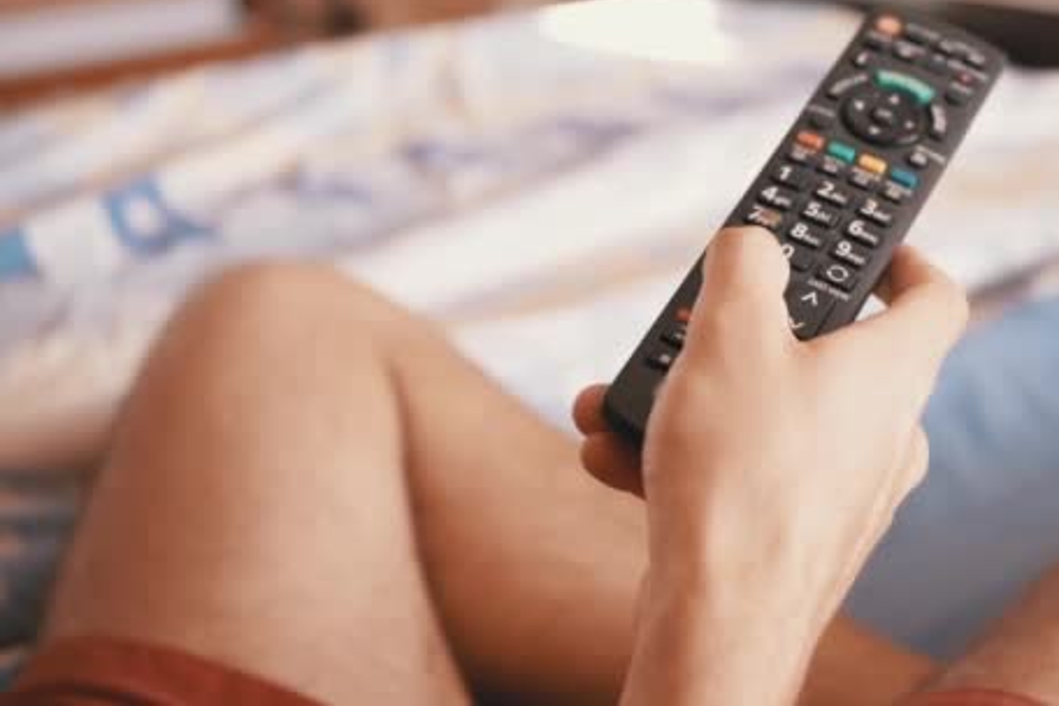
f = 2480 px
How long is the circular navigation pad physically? I'd put the circular navigation pad at 1.2 inches.
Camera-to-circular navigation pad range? Maybe 35.2 inches.
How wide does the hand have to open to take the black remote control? Around 2.1 inches, I'd say.
